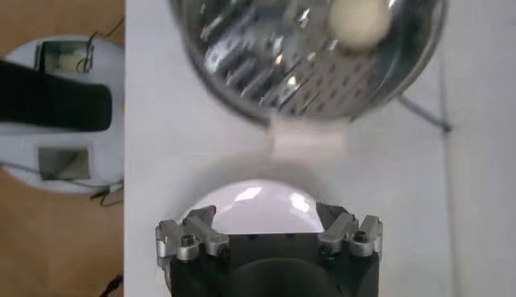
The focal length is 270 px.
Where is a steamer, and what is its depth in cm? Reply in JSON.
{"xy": [243, 65], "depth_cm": 33.2}
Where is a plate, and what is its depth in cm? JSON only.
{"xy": [254, 202], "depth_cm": 45.6}
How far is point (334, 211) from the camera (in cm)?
20.4
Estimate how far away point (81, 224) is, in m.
1.153
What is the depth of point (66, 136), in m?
0.926
